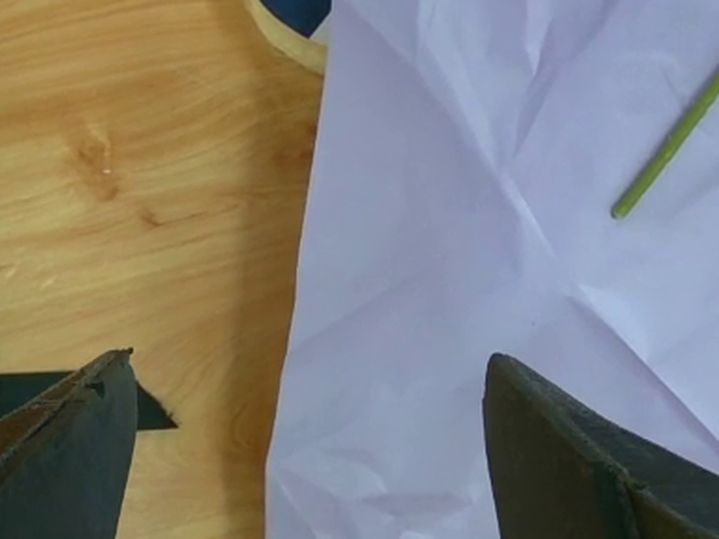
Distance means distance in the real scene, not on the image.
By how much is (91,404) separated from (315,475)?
181 mm

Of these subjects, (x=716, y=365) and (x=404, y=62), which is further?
(x=716, y=365)

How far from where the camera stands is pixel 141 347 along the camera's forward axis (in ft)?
1.043

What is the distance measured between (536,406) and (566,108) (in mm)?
262

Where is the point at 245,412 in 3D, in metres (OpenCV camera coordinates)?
(-0.046, 0.058, 0.322)

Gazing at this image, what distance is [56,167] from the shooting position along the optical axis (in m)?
0.321

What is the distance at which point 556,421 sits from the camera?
0.359 ft

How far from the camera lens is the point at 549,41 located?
345 millimetres

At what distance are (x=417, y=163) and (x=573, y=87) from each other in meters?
0.095

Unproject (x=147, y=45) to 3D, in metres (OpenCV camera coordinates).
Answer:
(-0.090, -0.095, 0.334)

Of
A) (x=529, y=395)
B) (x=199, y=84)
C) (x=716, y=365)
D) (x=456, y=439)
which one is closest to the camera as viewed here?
(x=529, y=395)

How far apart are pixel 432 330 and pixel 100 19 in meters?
0.190

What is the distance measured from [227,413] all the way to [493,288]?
4.81 inches

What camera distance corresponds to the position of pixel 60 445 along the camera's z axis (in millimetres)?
101

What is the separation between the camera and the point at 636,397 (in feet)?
1.149

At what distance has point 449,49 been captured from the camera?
1.045 ft

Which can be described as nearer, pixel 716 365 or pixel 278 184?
pixel 278 184

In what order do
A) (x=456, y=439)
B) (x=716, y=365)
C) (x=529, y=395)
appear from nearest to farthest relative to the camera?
(x=529, y=395) → (x=456, y=439) → (x=716, y=365)

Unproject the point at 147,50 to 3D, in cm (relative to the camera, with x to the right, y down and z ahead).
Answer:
(-9.0, -9.2, 33.4)

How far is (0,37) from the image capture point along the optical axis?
32.3cm

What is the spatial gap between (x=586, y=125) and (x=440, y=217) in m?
0.092

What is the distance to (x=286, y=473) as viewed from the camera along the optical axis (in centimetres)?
28.1

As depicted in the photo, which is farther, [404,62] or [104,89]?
[104,89]
